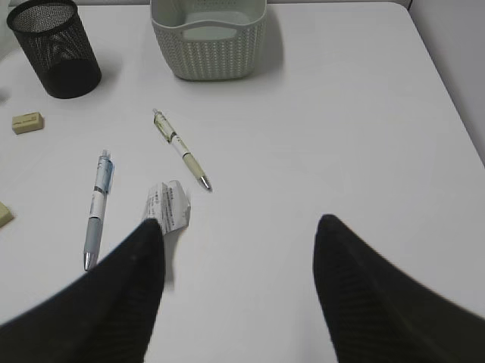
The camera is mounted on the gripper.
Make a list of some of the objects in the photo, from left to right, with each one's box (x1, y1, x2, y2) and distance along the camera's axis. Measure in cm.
1. small tan block: [0, 202, 14, 228], 38.2 cm
2. black mesh pen holder: [7, 0, 102, 98], 42.8 cm
3. small tan block: [12, 112, 44, 135], 45.8 cm
4. blue pen: [83, 150, 114, 271], 41.4 cm
5. crumpled white paper: [143, 181, 190, 235], 36.2 cm
6. gray plastic basket: [151, 0, 266, 80], 44.6 cm
7. beige pen: [153, 109, 212, 191], 46.0 cm

